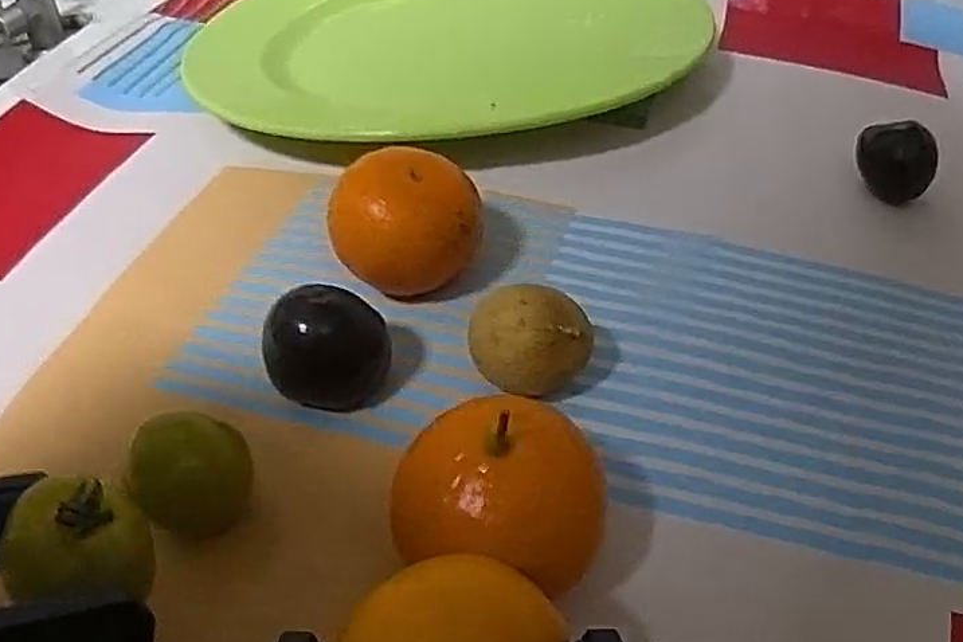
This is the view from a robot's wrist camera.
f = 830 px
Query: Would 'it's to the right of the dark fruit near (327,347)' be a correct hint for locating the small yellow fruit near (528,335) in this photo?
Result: Yes
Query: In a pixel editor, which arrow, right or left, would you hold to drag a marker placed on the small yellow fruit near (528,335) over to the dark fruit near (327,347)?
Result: Left
